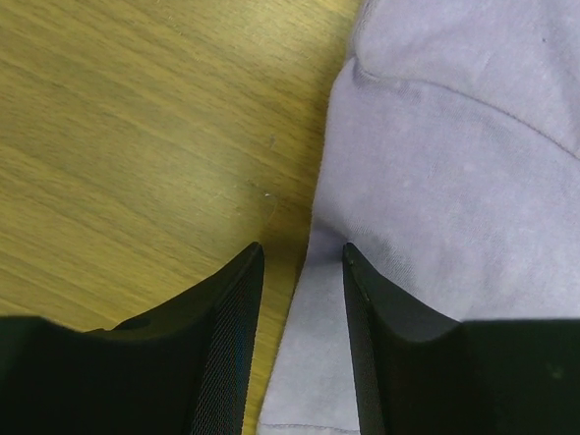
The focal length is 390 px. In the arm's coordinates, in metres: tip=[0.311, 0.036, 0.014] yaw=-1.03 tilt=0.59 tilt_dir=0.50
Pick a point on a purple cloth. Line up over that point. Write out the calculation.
Purple cloth: pixel (475, 177)
Going straight down, the gripper lands at: (300, 249)
Error right in the image ≈ 0.066 m
Error up in the image ≈ 0.029 m
Image right, in the arm's axes = (cos(yaw), sin(yaw)) = (cos(-1.03), sin(-1.03)) = (0.515, -0.857)
Image up, in the arm's axes = (-sin(yaw), cos(yaw)) = (0.857, 0.515)
Move = error right × image right + error up × image up = 0.066 × (0.515, -0.857) + 0.029 × (0.857, 0.515) = (0.059, -0.042) m
Goal = tip + move = (0.311, 0.036) + (0.059, -0.042) = (0.370, -0.006) m
Distance to move = √(0.059² + (-0.042)²) = 0.072 m
Lined up before moving (within 0.02 m)? 0.072 ≥ 0.02, so no
